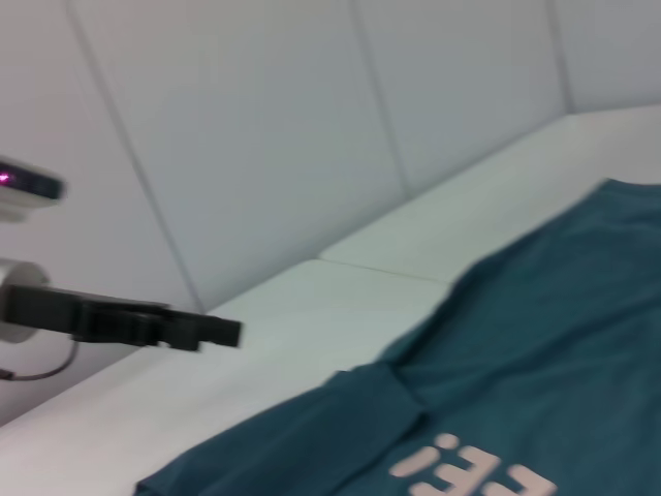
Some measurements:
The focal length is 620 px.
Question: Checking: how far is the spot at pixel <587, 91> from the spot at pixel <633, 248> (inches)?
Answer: It's about 24.9 in.

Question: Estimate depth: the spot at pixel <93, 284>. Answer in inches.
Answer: It's roughly 33.2 in from the lens.

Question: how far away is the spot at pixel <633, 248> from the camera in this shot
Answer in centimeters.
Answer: About 58.8 cm from the camera.

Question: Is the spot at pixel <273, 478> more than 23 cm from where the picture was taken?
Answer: yes

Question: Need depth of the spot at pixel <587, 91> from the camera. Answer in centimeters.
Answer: Around 112.7 cm.

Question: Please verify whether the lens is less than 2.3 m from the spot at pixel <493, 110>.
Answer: yes

